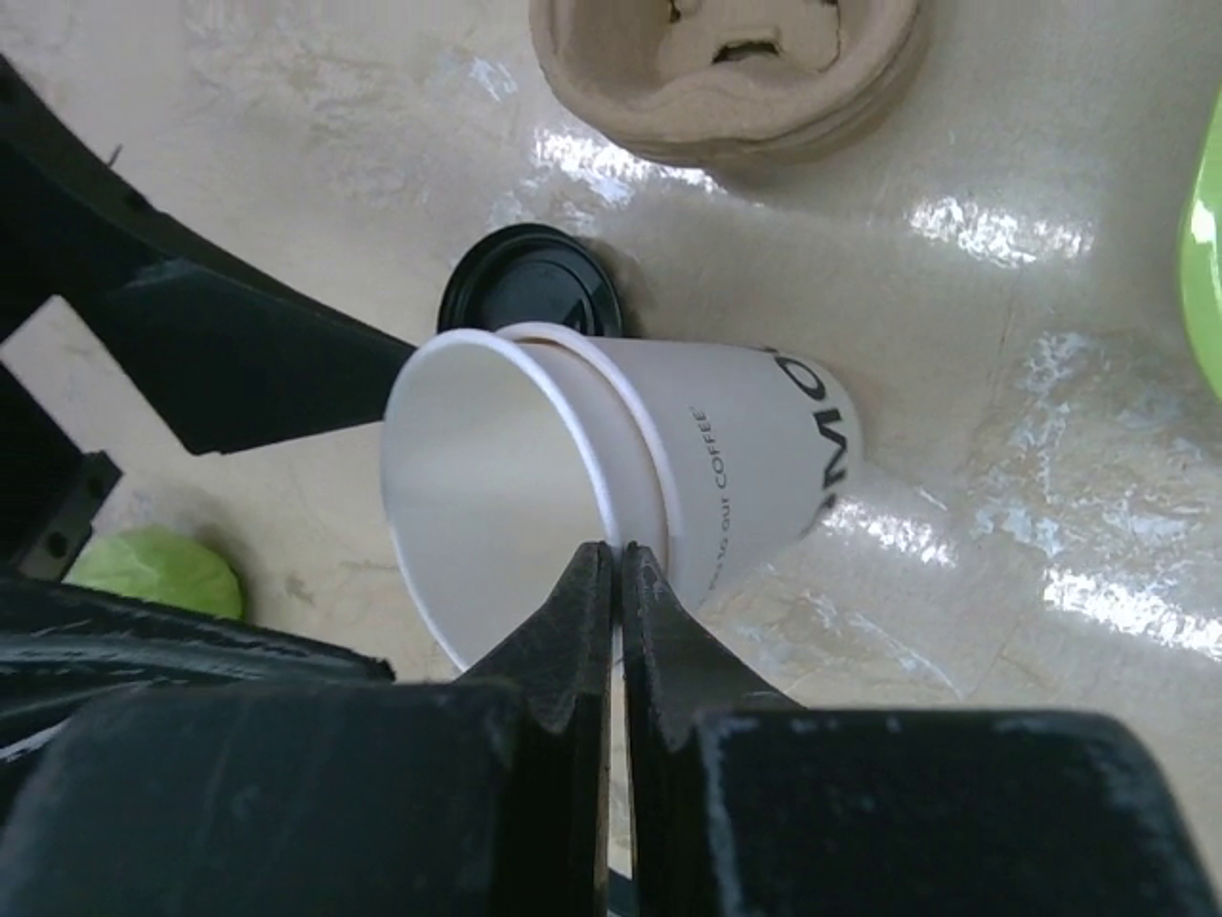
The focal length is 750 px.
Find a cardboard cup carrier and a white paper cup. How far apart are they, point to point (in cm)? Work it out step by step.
Cardboard cup carrier: pixel (726, 65), depth ~ 19.6 cm
White paper cup: pixel (751, 474), depth ~ 18.4 cm
Difference in the image plane ~ 10.7 cm
Depth difference = 19.6 - 18.4 = 1.2 cm
Total distance = sqrt(difference in the image plane**2 + depth difference**2) = sqrt(10.7**2 + 1.2**2) = 10.8 cm
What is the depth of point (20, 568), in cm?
15.4
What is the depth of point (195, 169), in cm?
39.1
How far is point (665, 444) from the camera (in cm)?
15.5
